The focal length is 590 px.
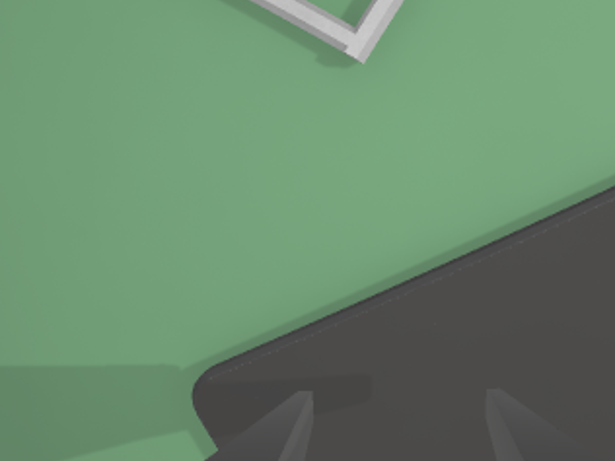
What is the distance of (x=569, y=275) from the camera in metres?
0.14

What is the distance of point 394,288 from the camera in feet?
0.50

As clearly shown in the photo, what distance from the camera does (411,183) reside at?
153mm

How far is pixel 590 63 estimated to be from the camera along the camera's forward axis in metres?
0.14

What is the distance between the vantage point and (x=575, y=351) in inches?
5.61

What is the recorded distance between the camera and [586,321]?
14.1 centimetres

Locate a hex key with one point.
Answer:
(287, 0)

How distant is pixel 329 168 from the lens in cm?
15.7

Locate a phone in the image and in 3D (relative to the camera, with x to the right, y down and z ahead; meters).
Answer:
[522, 319], at (0.056, 0.024, 0.144)
